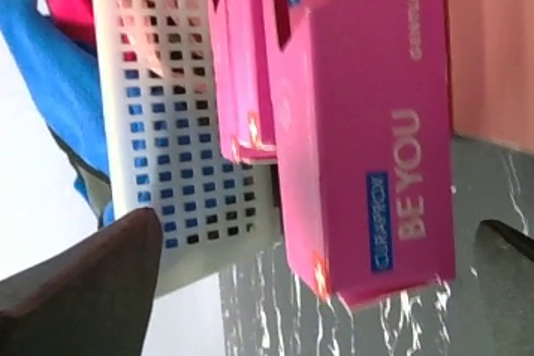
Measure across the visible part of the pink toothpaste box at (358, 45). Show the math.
Real size ≈ 4.4 cm
Edge pixels: (267, 49), (445, 42)
Size in pixels = √((445 − 267)² + (49 − 42)²) = 178 px
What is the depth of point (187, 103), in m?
0.359
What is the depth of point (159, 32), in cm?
34.8
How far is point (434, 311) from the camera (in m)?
0.210
